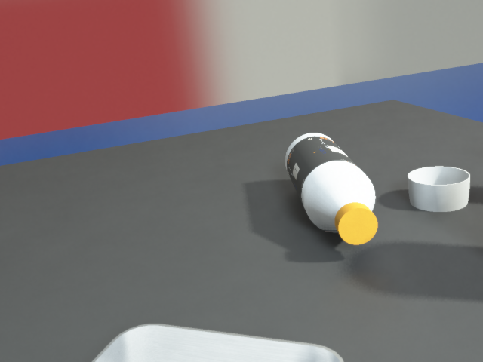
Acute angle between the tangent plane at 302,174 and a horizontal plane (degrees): 59
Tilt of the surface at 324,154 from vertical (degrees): 84
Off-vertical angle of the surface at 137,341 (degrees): 0
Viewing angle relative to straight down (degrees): 72
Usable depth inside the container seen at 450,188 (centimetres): 2.2
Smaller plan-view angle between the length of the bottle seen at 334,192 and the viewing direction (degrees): 1
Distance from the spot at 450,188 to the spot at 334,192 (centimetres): 12.0
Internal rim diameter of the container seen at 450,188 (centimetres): 5.3
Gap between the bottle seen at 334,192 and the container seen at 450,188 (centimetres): 4.5
